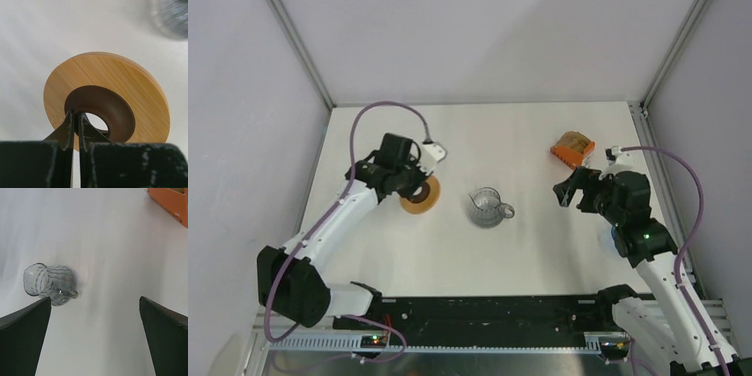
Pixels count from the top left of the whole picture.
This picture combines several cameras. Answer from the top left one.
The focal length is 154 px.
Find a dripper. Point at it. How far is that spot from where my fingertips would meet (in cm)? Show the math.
Where the fingertips would meet: at (77, 113), depth ≈ 14.9 cm
Dripper: at (109, 106), depth ≈ 12.3 cm
Forward = object depth − fingertip depth = 12.3 − 14.9 = -2.6 cm
Right of the fingertips ≈ 2.6 cm
Down from the fingertips ≈ -0.9 cm
Total distance = √(forward² + right² + down²) = √((-2.6)² + 2.6² + (-0.9)²) = 3.8 cm
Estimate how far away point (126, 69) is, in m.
0.110
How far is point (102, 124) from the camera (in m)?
0.299
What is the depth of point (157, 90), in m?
0.109
